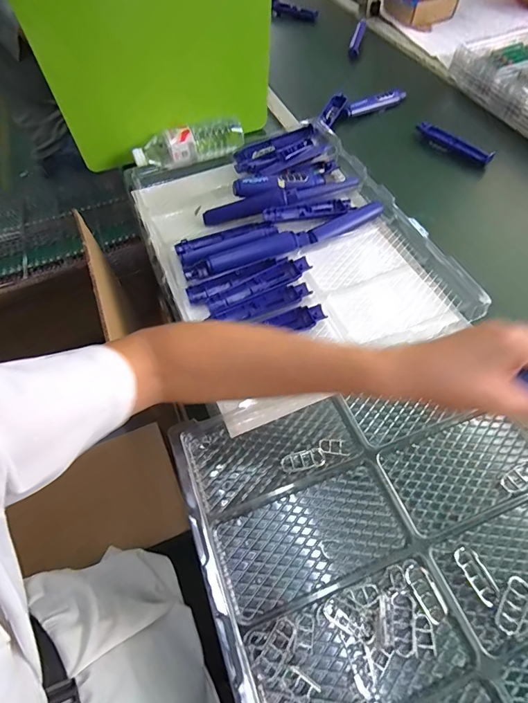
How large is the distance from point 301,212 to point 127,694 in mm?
672

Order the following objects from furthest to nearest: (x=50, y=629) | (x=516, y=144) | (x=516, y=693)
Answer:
(x=516, y=144) > (x=50, y=629) > (x=516, y=693)

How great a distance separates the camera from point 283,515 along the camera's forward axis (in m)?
0.436

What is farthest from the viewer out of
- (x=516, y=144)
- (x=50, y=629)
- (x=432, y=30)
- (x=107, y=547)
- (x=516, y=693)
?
(x=432, y=30)

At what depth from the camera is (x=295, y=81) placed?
1480 mm

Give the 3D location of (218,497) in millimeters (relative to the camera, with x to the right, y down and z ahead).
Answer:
(-52, 169, 448)

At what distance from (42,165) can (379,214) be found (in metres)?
1.297

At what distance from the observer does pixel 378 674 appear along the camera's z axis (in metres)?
0.355

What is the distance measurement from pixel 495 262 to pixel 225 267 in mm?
673

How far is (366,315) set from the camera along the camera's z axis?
1.889ft

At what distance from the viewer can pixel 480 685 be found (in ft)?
1.151

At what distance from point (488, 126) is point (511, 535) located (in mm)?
868

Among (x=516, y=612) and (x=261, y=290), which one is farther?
(x=261, y=290)

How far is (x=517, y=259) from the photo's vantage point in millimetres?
881

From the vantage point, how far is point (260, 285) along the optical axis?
603mm

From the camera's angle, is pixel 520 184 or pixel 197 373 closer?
pixel 197 373

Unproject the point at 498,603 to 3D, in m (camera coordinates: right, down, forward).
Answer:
(0.229, 0.246, 0.378)

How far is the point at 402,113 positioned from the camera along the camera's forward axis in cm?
110.6

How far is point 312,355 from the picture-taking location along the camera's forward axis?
1.129 ft

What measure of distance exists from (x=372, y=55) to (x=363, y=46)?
4.1cm

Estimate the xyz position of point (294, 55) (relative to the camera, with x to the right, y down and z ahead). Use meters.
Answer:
(0.109, -1.078, 1.410)

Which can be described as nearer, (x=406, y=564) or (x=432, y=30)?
(x=406, y=564)

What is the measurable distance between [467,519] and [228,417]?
0.294 metres
